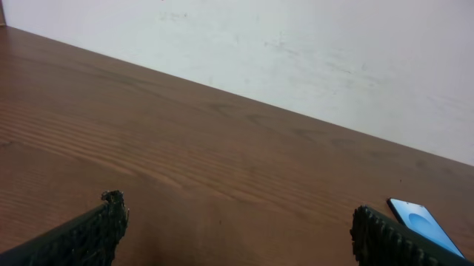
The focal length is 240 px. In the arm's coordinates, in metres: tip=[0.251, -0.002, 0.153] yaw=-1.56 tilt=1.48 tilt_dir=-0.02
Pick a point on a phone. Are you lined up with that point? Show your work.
Phone: pixel (413, 216)
Spot straight below the gripper: below the image
Offset right in the image ≈ 0.349 m
Offset up in the image ≈ 0.199 m
Image right, in the arm's axes = (cos(yaw), sin(yaw)) = (cos(-1.56), sin(-1.56)) = (0.011, -1.000)
Image up, in the arm's axes = (-sin(yaw), cos(yaw)) = (1.000, 0.011)
Move = offset right * image right + offset up * image up = 0.349 * (0.011, -1.000) + 0.199 * (1.000, 0.011) = (0.203, -0.347) m
Goal = tip + move = (0.251, -0.002) + (0.203, -0.347) = (0.454, -0.349) m
Distance to move = sqrt(0.203^2 + (-0.347)^2) = 0.402 m
Lined up (within 0.02 m)? 0.402 >= 0.02, so no
